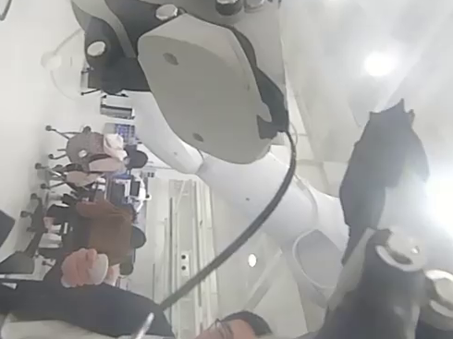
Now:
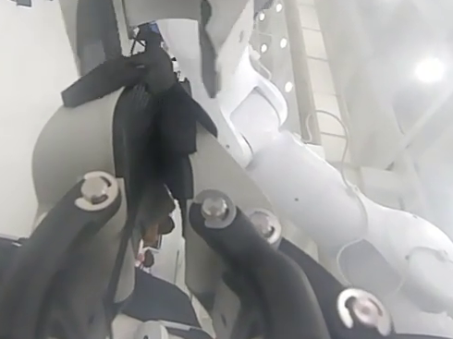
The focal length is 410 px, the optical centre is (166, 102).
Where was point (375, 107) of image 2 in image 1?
[331, 104]
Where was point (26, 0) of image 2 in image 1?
out of view
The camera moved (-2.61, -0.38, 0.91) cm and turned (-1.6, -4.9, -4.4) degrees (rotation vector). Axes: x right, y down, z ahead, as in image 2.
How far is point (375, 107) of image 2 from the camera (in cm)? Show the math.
In image 1: (331, 104)
Lens distortion: small
Corrected for the turn = (331, 104) rotated by (1.6, 4.9, 4.4) degrees = (373, 107)
Shift in x = 373 - 375 = -2 px, too small to triangulate
Estimated depth ≈ 583.4 cm
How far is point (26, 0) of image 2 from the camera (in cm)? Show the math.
In image 1: out of view, so can't triangulate
Estimated depth ≈ 216.1 cm
